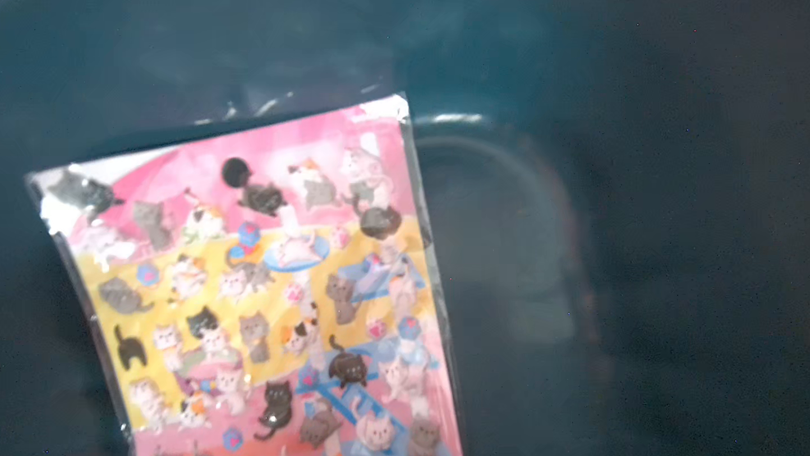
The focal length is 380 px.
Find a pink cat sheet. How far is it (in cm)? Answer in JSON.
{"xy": [254, 269], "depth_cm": 11.3}
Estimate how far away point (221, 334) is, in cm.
11.5
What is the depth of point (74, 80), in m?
0.093
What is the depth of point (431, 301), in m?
0.106
